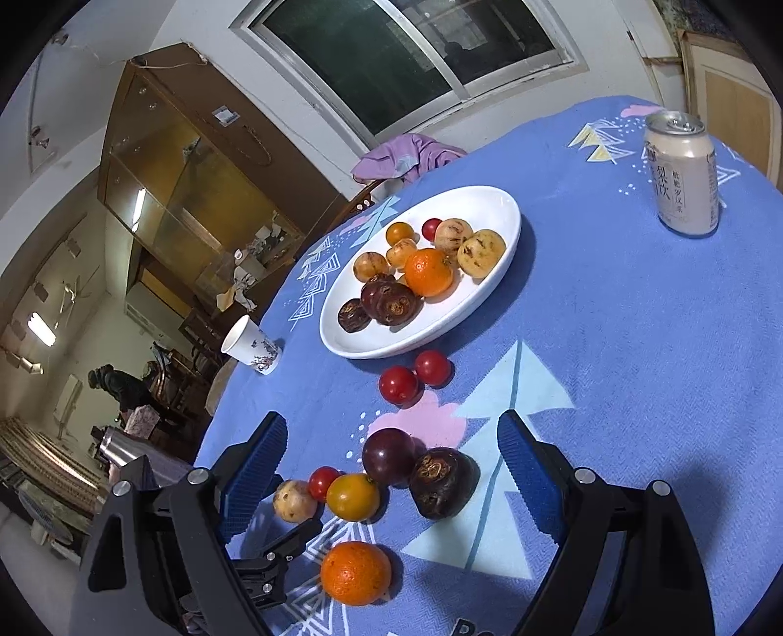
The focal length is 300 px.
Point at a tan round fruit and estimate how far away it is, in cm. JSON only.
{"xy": [482, 250], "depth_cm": 22.8}
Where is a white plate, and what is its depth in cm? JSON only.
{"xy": [488, 208], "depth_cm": 30.7}
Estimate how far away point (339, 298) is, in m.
0.391
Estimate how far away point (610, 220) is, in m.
0.212
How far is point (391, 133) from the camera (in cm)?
128.5
